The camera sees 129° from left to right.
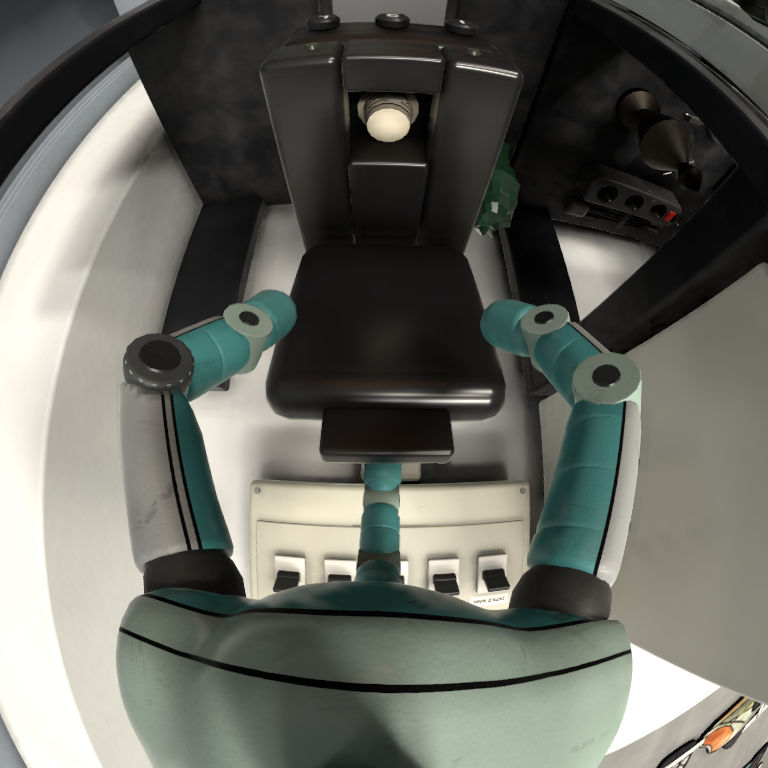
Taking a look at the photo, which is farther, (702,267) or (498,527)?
(498,527)

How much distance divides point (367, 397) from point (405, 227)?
14.0 cm

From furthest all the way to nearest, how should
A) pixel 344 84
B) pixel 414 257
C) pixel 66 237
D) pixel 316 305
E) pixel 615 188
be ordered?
pixel 615 188, pixel 66 237, pixel 414 257, pixel 316 305, pixel 344 84

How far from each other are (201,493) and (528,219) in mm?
579

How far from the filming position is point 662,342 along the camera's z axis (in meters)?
0.186

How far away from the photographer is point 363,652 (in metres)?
0.021

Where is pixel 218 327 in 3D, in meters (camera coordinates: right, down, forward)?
(-0.045, -0.015, 0.085)

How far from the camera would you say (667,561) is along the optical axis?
0.515 ft

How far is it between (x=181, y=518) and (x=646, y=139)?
1.600 feet

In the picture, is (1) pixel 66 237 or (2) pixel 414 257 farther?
(1) pixel 66 237

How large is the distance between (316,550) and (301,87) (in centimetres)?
38.3

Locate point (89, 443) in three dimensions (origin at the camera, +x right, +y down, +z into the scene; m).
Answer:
(-0.321, 0.065, 0.271)

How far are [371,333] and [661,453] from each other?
21.8cm

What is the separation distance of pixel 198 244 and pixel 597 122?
2.024ft

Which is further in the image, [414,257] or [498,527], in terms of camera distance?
[498,527]

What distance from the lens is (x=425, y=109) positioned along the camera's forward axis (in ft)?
0.522

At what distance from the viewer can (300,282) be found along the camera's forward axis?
0.665ft

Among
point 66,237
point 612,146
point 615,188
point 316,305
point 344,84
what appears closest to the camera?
point 344,84

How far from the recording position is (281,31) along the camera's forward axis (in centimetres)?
21.7

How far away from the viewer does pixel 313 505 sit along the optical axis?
1.129 ft

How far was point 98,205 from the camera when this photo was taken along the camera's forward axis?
28.4 cm

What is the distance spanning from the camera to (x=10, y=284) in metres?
0.255

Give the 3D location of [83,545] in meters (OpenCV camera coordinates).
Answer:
(-0.322, 0.173, 0.235)
